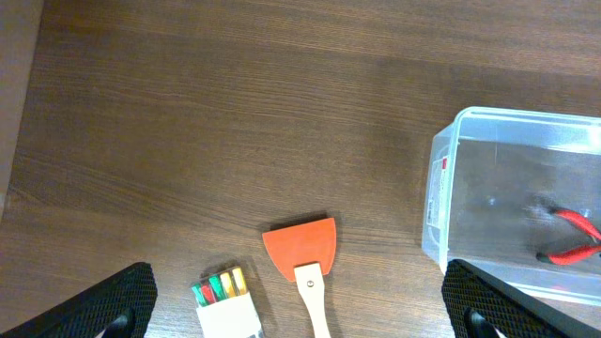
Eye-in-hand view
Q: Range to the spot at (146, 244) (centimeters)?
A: 43.5 centimeters
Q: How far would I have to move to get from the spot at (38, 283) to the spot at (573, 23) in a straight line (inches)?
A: 33.3 inches
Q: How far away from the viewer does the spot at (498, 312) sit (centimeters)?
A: 7.0 centimeters
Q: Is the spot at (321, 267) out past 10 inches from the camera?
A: yep
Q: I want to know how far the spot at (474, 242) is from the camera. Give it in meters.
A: 0.404 meters
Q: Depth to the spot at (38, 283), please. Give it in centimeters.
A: 44.1 centimeters
